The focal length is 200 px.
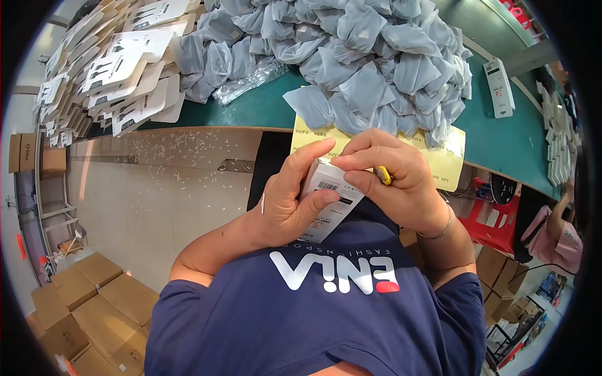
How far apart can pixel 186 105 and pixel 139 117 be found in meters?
0.096

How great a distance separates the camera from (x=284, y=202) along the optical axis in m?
0.188

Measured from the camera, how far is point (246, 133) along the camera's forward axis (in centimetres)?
102.1

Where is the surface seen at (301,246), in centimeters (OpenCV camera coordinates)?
(1.0, 6.9, 22.9)

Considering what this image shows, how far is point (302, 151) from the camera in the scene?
16.9 centimetres

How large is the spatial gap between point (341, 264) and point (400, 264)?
0.249 ft

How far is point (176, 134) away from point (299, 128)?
3.799 ft

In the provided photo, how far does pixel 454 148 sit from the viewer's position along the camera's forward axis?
25.7 cm

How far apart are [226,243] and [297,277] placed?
11.3 cm

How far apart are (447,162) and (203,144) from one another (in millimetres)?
1164

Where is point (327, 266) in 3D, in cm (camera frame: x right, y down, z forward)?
(3.7, 8.4, 20.0)

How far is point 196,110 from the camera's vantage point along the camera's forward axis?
0.295m

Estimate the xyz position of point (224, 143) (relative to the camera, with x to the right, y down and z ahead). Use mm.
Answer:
(-397, -263, 1049)

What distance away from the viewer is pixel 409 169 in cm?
14.1

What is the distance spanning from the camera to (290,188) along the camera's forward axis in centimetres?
18.2

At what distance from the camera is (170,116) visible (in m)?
0.274

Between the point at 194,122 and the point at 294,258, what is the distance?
285 mm

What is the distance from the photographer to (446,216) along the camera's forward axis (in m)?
0.162
